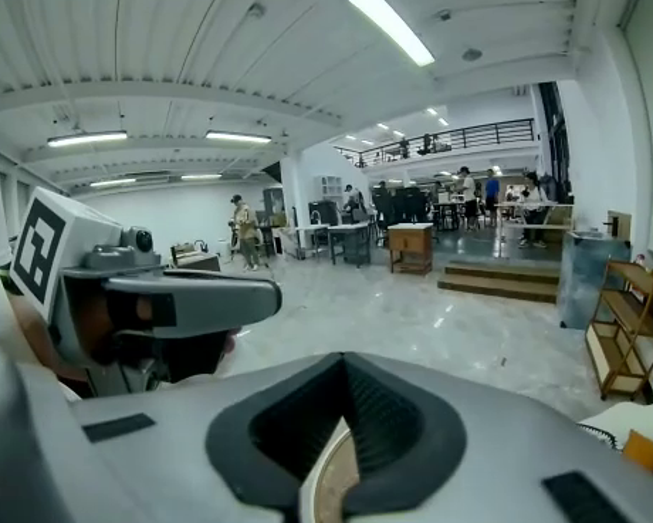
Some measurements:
Which is nearer in depth, point (494, 71) or point (491, 361)?
=> Point (491, 361) is nearer.
What distance separates point (469, 83) from the camera in feet?
=> I'd estimate 6.3 feet.
Which sits closer to the camera, point (457, 275) or point (212, 206), in this frame?
=> Point (457, 275), I think.
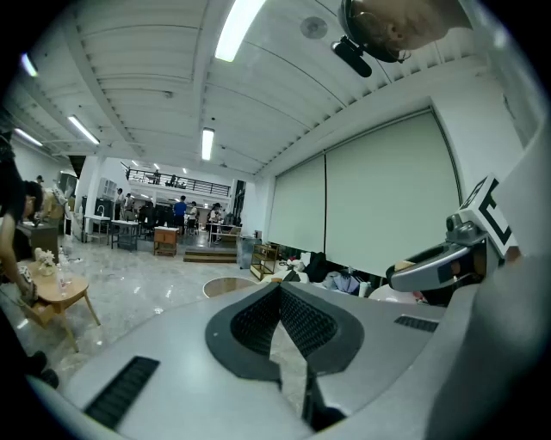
Which is nearer in depth, point (284, 97) or point (323, 204)?
=> Point (284, 97) is nearer.
What distance separates point (242, 154) from the camera in feet?
=> I'd estimate 9.9 feet.
Which sits closer to the camera, point (296, 215) or point (274, 229), in this frame?
=> Point (296, 215), I think.
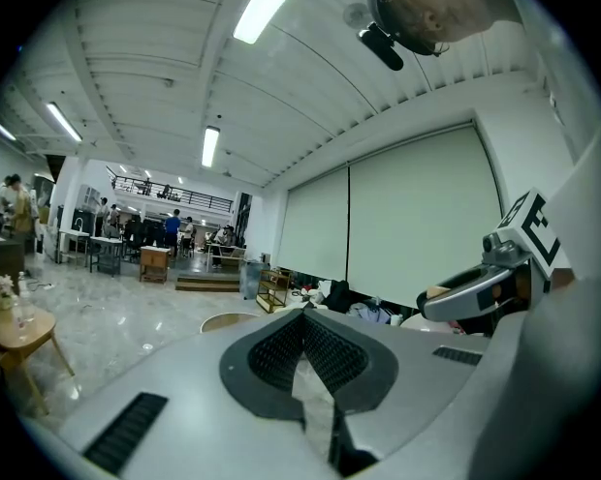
Which is nearer in depth, point (255, 240) or point (319, 195)?
=> Point (319, 195) is nearer.
What distance separates point (170, 180) from the camera in feet?
=> I'd estimate 16.5 feet.
Which sits closer to the camera, point (311, 208) or point (253, 220), in this frame?
=> Point (311, 208), I think.
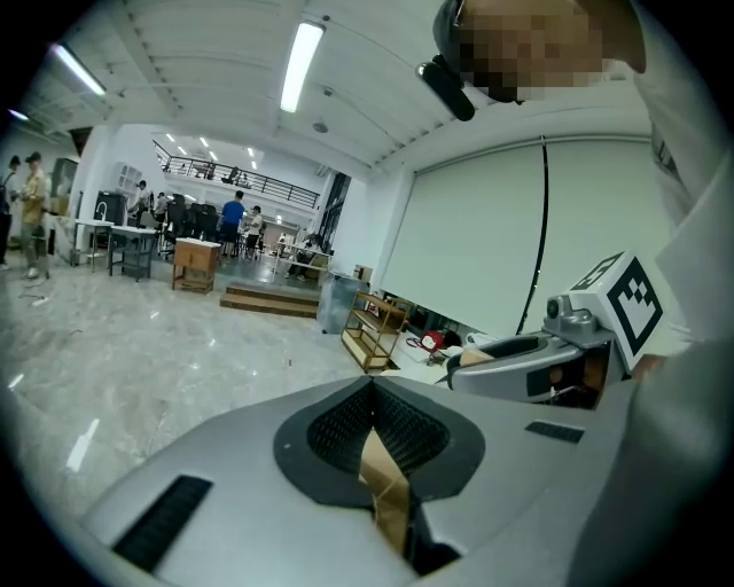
Which is nearer in depth, point (414, 161) or point (322, 227)?
=> Point (414, 161) is nearer.
What distance separates point (345, 361) from the camera in feet?
=> I'd estimate 5.6 feet.
Which sits closer to the camera, point (357, 312) or point (341, 146), in this frame?
=> Point (357, 312), I think.
